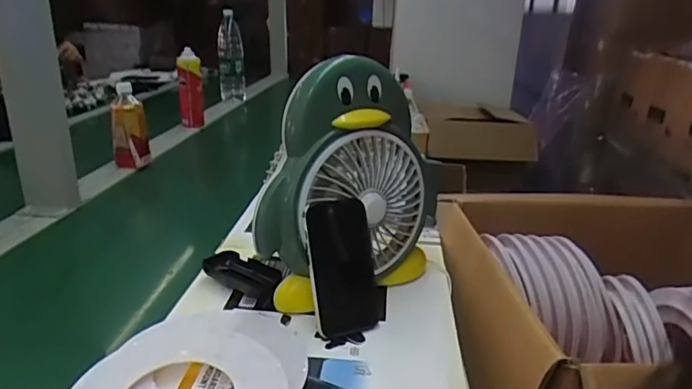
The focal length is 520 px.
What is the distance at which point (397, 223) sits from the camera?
67.7 centimetres

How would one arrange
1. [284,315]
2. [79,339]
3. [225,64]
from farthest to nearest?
[225,64], [79,339], [284,315]

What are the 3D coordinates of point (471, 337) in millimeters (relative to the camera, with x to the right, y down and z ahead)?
(151, 171, 619)

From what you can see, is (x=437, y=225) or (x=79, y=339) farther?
(x=79, y=339)

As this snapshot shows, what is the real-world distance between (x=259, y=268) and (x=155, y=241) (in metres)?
0.654

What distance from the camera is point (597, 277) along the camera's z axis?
29.26 inches

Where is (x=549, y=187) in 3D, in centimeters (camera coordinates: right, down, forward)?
(104.8, -3.8, 266.7)

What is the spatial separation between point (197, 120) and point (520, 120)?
169.8cm

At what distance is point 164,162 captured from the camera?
129.5 cm

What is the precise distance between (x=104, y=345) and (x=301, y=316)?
66.9 cm

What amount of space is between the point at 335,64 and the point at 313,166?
0.395ft

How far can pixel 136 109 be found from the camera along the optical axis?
1.153 m

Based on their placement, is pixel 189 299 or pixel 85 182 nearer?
pixel 189 299

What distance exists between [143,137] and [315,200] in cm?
75.0

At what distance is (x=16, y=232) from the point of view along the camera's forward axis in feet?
2.748

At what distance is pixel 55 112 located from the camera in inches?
35.45

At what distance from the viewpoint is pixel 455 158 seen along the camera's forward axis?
237.1 cm

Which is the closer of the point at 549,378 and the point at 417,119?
the point at 549,378

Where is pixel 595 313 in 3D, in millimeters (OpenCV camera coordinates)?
(334, 159, 692)

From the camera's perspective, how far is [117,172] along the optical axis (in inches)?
45.13

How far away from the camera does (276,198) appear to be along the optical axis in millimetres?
593

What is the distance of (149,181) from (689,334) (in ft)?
3.601

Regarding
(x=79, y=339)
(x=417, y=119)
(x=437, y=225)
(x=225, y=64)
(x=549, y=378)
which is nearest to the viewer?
(x=549, y=378)
